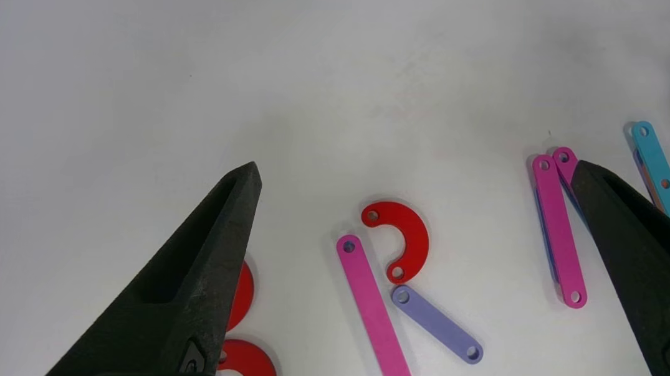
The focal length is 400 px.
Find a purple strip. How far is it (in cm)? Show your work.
Location: (437, 323)
Edges: (394, 288), (480, 359)
Apparent size = sqrt((480 - 394)^2 + (359 - 288)^2) = 112 px
Real size ≈ 9.0 cm
Depth = focal length * real size / apparent size = 400 * 9.0 / 112 = 32.1 cm
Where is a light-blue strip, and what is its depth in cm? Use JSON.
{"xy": [663, 178], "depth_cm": 35.4}
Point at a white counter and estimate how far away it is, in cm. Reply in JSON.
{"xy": [305, 63], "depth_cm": 34.9}
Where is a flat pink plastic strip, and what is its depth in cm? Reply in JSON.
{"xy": [374, 315], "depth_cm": 31.0}
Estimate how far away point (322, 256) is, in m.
0.323
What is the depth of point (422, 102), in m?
0.354
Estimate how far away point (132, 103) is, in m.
0.331
